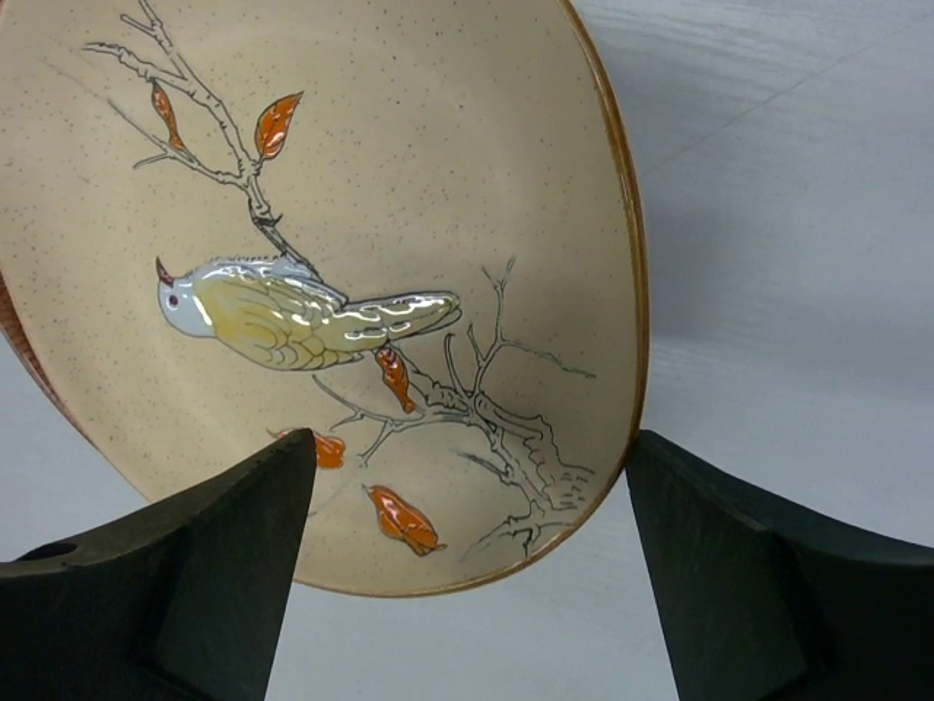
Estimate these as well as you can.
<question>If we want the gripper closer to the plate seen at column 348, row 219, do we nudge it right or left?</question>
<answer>Left.</answer>
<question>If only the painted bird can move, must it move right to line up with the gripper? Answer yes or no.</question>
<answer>Yes.</answer>
